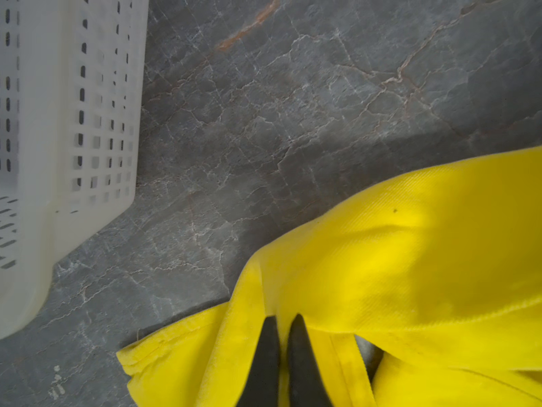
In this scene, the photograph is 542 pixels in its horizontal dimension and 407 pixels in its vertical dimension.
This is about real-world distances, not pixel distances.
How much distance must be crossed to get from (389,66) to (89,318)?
1.070ft

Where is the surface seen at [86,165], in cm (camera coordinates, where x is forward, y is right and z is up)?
(12.5, -9.8, 1.9)

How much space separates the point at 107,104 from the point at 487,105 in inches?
9.86

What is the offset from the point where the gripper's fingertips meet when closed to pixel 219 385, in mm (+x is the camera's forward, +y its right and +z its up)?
(74, -39, -73)

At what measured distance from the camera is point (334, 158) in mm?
174

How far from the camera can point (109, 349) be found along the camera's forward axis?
0.728 feet

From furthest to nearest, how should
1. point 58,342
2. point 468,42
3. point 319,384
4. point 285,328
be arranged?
point 58,342 > point 468,42 > point 285,328 > point 319,384

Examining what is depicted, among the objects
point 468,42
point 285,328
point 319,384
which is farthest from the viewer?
point 468,42

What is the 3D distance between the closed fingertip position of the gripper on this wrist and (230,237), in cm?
10.7

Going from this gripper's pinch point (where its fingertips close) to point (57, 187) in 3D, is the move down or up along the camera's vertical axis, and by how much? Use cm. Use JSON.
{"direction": "up", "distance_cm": 5.6}

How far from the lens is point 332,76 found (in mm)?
167

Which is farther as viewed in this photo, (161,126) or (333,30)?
(161,126)

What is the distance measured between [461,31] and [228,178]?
193 millimetres

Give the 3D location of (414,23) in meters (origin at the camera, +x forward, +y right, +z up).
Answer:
(0.156, 0.101, 0.118)

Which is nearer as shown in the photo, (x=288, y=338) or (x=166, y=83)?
(x=288, y=338)

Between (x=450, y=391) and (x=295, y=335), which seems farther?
(x=450, y=391)

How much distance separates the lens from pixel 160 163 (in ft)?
0.631

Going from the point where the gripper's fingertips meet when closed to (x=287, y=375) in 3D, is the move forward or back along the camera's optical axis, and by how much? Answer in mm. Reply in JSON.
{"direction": "back", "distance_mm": 26}

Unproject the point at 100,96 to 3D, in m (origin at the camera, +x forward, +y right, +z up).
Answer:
(0.130, -0.095, 0.056)

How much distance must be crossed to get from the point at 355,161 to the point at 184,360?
0.216 meters

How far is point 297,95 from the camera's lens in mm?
171

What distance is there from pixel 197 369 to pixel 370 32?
0.289 metres

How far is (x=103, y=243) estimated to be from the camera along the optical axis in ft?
0.683

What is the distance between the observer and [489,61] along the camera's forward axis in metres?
0.152

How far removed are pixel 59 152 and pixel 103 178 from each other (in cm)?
5.9

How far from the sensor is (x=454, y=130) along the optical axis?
0.160 m

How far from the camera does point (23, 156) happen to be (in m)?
0.087
